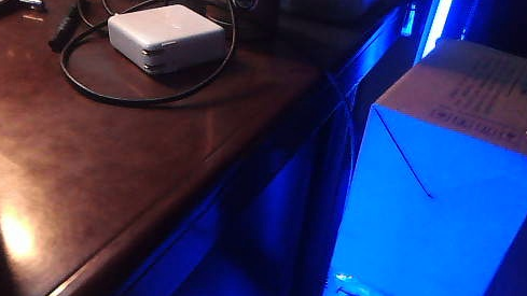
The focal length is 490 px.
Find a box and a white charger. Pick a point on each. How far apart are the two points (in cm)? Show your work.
Box: pixel (455, 155), depth ≈ 31.4 cm
White charger: pixel (168, 39), depth ≈ 40.1 cm
Gap in the image plane ≈ 22.1 cm
Depth gap = 40.1 - 31.4 = 8.7 cm
Straight-line distance = √(gap in the image plane² + depth gap²) = √(22.1² + 8.7²) = 23.8 cm
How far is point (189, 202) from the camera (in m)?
0.290
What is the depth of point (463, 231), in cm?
33.5
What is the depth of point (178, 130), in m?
0.344
